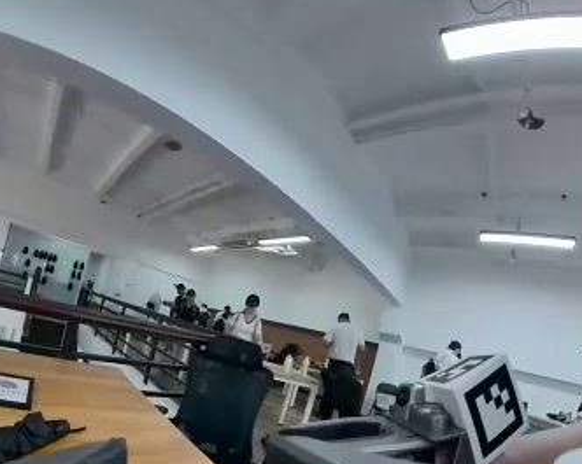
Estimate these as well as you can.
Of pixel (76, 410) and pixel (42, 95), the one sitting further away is pixel (42, 95).
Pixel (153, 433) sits 1.6 feet from the camera.
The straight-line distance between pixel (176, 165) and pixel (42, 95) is 7.6 feet.
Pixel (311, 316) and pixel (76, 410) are 17.0 feet apart.
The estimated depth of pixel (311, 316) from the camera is 17.6 feet.
